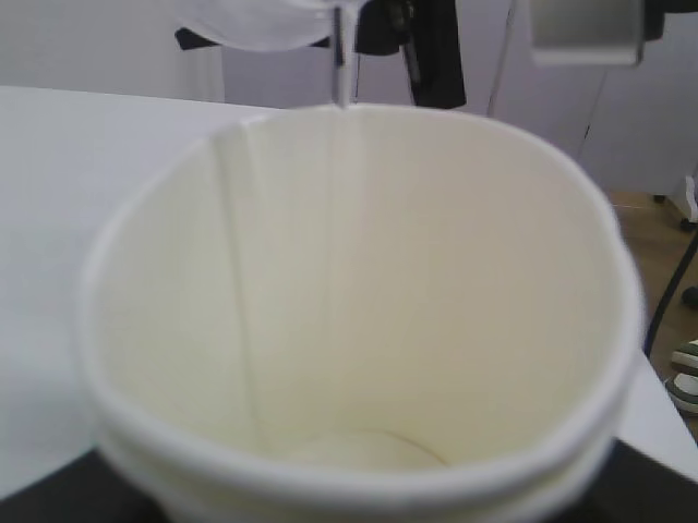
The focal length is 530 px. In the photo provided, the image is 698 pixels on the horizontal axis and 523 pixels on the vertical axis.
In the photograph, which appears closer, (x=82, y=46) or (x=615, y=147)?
(x=82, y=46)

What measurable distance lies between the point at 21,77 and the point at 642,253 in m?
1.612

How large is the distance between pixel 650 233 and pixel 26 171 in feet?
5.915

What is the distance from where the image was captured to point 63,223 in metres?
0.284

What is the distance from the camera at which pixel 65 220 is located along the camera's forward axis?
287mm

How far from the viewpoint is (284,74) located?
5.022 ft

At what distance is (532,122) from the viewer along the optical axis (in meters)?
1.712

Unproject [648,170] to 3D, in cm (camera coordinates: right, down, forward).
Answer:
(98.6, -24.1, 178.3)

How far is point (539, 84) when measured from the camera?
5.381 feet

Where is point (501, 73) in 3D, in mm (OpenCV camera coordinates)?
(446, -499, 1582)

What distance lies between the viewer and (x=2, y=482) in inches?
6.37

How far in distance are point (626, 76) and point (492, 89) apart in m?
0.392

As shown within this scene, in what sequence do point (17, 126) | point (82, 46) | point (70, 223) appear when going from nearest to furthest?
1. point (70, 223)
2. point (17, 126)
3. point (82, 46)

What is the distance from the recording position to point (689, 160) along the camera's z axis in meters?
1.753

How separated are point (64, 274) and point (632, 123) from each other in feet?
5.944

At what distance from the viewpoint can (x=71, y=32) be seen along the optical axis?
78.1 centimetres

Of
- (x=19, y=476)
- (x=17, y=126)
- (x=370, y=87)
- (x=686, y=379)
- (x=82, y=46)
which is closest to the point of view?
(x=19, y=476)

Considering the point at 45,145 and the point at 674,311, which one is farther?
the point at 674,311

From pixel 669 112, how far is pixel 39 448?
1.907m

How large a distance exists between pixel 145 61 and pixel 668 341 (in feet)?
4.219

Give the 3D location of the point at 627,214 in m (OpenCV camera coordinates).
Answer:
(0.938, -0.099, 1.820)

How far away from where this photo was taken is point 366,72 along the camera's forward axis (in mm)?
1607

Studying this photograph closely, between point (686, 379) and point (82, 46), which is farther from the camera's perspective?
point (686, 379)
